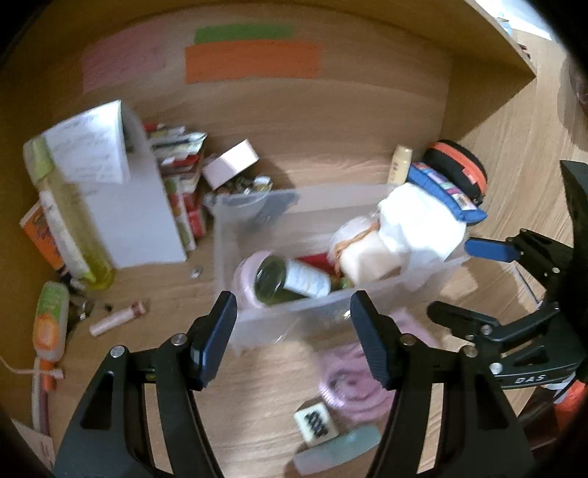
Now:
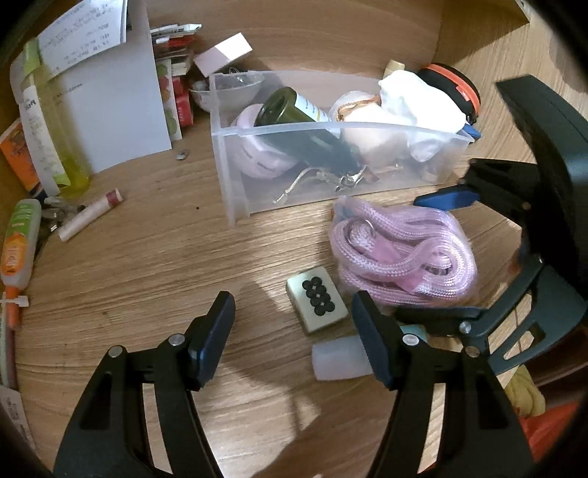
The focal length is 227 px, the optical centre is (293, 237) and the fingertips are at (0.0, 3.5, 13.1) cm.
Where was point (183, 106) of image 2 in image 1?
[195, 219]
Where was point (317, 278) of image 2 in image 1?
[316, 412]
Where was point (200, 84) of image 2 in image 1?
[209, 197]
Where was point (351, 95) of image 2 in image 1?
[349, 226]
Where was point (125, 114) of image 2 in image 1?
[141, 228]
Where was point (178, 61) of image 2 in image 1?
[186, 179]
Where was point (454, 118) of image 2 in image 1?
[451, 236]
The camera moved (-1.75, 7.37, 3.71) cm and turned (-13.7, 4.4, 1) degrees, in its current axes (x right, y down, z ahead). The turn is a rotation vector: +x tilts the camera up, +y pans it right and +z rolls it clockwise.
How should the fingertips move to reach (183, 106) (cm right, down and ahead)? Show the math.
Same point in image 1: (195, 219)
Lens distortion: too large to triangulate
Depth ≈ 21.4 cm
Right of the camera ≈ -13.2 cm
Down from the camera ≈ -15.7 cm
Offset = (right, down, depth) − fingertips = (-13.2, -15.7, 21.4) − (0.0, 3.5, 13.1) = (-13.2, -19.2, 8.3) cm
Between the fingers? no
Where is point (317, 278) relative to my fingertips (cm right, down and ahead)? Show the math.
Same point in image 1: (316, 412)
Lens distortion: too large to triangulate
Depth ≈ 13.7 cm
Right of the camera = (x − centre x) × depth ÷ focal length = (317 − 293) × 13.7 ÷ 227 = 1.4 cm
Down from the camera = (y − centre y) × depth ÷ focal length = (278 − 237) × 13.7 ÷ 227 = 2.5 cm
Offset = (right, down, depth) − fingertips = (1.4, 2.5, 13.7) − (0.0, 3.5, 13.1) = (1.4, -1.0, 0.6) cm
Between the fingers? maybe
